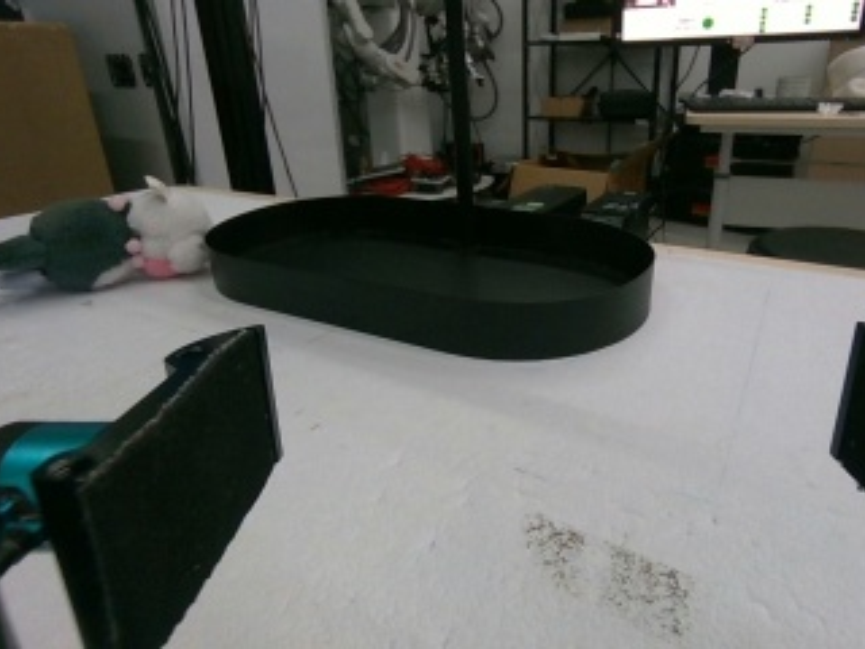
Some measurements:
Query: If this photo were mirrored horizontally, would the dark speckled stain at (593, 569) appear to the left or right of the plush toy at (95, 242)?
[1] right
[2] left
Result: [2]
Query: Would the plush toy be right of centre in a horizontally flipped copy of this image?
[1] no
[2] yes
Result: [2]
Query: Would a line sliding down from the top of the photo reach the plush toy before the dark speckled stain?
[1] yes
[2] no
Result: [1]
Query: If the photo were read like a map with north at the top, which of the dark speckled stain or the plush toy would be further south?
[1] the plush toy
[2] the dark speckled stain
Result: [2]
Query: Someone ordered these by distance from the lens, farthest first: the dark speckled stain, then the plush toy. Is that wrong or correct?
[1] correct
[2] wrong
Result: [2]
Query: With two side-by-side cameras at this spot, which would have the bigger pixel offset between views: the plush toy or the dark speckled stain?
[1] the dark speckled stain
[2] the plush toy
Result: [1]
